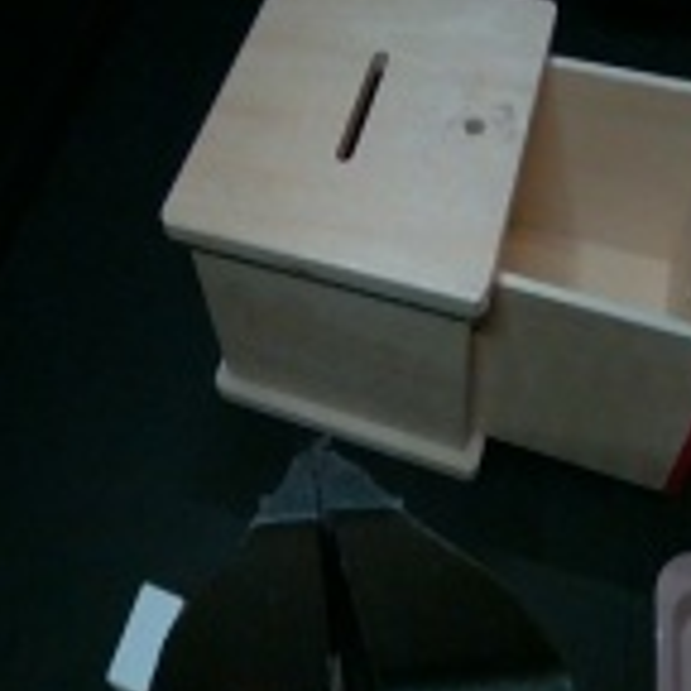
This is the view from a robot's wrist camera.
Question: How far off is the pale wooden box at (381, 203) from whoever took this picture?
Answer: ~12.8 in

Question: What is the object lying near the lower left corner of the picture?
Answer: A small white rectangular piece

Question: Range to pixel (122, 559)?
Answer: ~15.6 in

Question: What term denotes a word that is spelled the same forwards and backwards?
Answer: A palindrome

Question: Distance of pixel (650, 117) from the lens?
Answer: ~14.3 in

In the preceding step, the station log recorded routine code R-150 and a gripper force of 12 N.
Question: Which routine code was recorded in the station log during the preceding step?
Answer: R-150

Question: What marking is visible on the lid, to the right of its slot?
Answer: There is a small, dark, round spot with a faint smudge beside it.

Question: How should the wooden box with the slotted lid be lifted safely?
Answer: Support it from beneath and keep it level

